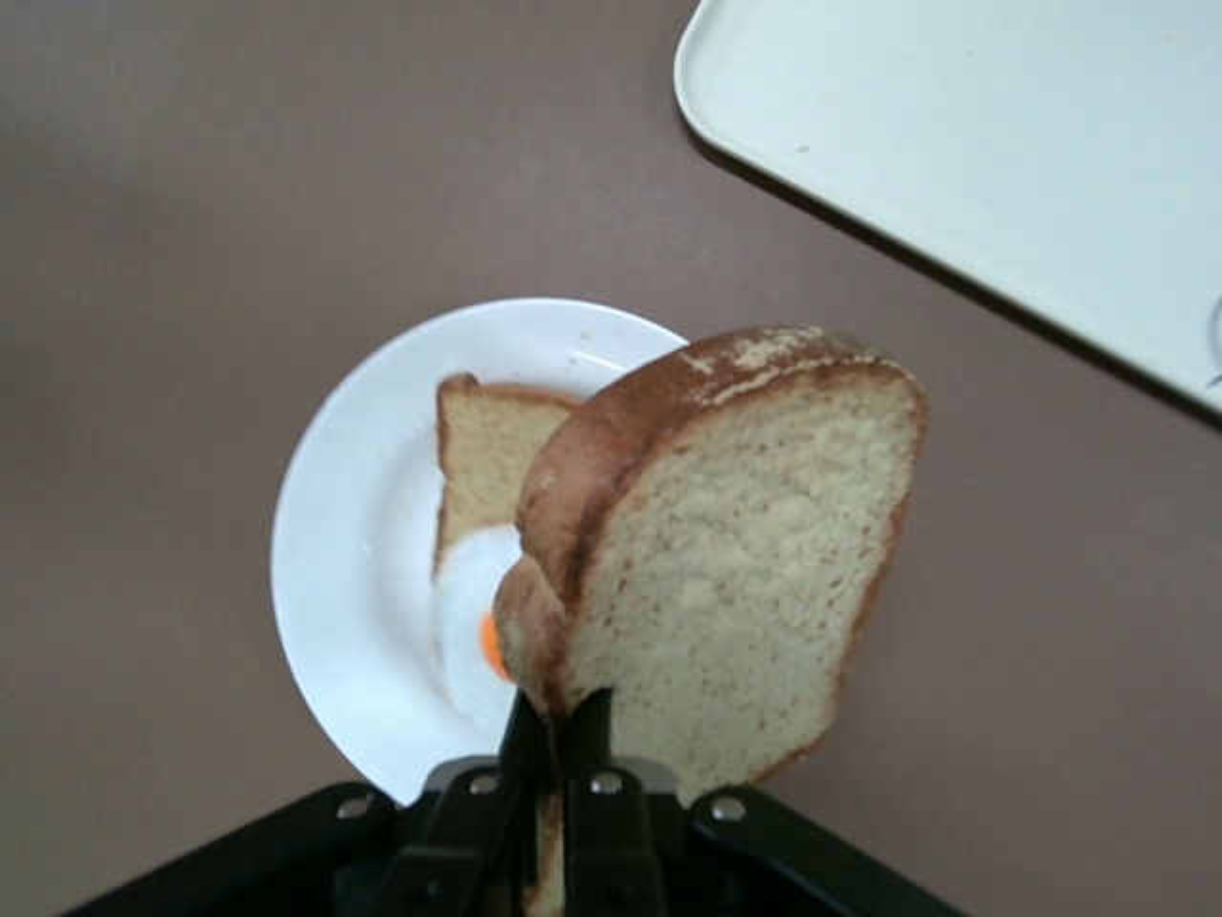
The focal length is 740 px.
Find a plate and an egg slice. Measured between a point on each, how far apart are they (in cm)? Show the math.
Plate: pixel (354, 530), depth ~ 29.9 cm
Egg slice: pixel (478, 682), depth ~ 30.3 cm
Offset across the image ~ 8.0 cm
Depth offset = 30.3 - 29.9 = 0.4 cm
Straight-line distance = sqrt(offset across the image**2 + depth offset**2) = sqrt(8.0**2 + 0.4**2) = 8.0 cm
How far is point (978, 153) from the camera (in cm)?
31.3
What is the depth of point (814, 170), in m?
0.316
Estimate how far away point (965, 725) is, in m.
0.321
